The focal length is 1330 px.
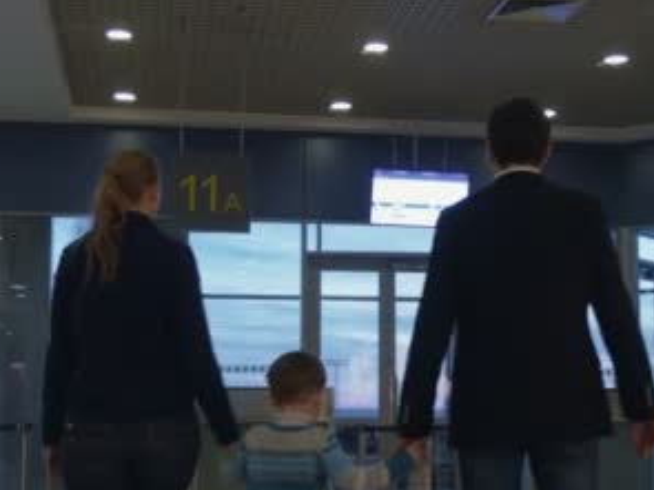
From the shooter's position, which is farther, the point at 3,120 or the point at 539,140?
the point at 3,120

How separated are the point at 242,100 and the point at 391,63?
1.94 meters

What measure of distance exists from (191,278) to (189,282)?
0.02 meters

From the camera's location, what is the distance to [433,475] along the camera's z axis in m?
12.8

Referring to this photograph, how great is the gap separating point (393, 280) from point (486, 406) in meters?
10.5

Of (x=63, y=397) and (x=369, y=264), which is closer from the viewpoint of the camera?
(x=63, y=397)

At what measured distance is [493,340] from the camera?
9.06ft

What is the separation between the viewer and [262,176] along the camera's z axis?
42.4ft

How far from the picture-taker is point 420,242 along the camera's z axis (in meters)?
13.3

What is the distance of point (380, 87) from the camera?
38.2 ft

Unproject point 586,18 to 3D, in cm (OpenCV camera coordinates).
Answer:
(186, -162, 954)

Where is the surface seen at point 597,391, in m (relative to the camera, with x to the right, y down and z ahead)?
(0.56, 0.30, 2.74)

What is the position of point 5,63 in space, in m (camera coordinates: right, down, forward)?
(-2.47, -1.40, 10.43)

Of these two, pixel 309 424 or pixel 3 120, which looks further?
pixel 3 120

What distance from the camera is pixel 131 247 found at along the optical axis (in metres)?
3.27

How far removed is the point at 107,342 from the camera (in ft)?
10.5

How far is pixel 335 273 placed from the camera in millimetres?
13054

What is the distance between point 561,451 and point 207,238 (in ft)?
33.9

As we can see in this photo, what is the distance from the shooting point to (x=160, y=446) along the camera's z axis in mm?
3136

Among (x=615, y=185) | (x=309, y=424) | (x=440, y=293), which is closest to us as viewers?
(x=440, y=293)

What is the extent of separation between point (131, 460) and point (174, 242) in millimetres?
562

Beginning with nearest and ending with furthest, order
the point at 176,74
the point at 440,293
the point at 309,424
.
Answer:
the point at 440,293
the point at 309,424
the point at 176,74

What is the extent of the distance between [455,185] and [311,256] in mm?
1598
